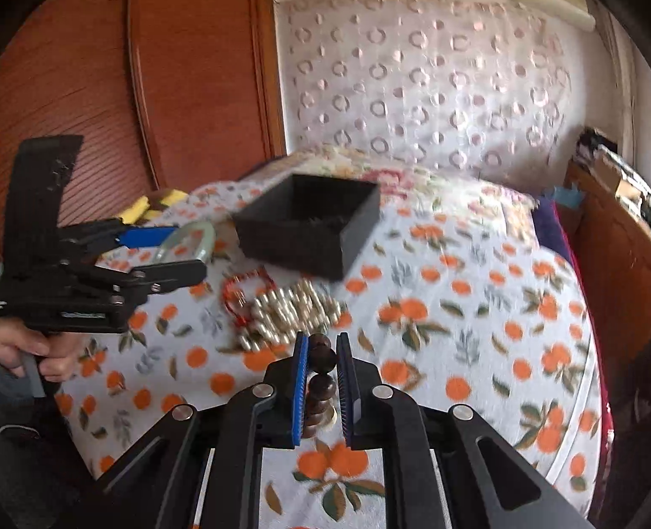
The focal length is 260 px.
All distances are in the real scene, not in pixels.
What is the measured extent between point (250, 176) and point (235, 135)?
250 millimetres

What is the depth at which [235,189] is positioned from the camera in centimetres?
46.1

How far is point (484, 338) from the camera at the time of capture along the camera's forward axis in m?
0.190

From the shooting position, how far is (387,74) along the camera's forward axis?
5.137 ft

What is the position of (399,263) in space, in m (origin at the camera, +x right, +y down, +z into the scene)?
(0.079, -0.002, 0.273)

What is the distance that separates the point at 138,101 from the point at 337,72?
1.649 meters

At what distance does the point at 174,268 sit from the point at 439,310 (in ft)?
0.705

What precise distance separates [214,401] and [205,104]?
116.5 cm

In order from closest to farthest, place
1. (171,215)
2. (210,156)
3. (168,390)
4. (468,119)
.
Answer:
(168,390) → (171,215) → (210,156) → (468,119)

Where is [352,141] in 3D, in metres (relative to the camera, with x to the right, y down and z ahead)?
(0.233, -1.047, 2.045)

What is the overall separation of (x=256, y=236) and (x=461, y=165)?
2.012 metres

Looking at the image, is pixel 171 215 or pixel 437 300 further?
pixel 171 215

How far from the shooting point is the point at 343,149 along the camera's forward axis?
4.737 feet

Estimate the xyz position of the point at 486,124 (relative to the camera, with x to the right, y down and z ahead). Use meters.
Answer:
(1.185, -1.047, 1.448)

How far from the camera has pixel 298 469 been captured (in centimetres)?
12.7

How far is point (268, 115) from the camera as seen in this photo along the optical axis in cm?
126.1

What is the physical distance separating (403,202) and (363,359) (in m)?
0.881

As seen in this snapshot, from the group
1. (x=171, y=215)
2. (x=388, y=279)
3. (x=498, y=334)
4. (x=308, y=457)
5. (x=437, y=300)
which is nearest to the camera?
(x=308, y=457)

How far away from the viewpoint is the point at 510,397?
0.145 meters

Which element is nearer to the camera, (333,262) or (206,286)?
(333,262)

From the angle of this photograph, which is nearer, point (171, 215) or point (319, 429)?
point (319, 429)

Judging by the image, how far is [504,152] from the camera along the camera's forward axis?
58.66 inches

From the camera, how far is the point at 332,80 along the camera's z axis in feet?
5.770
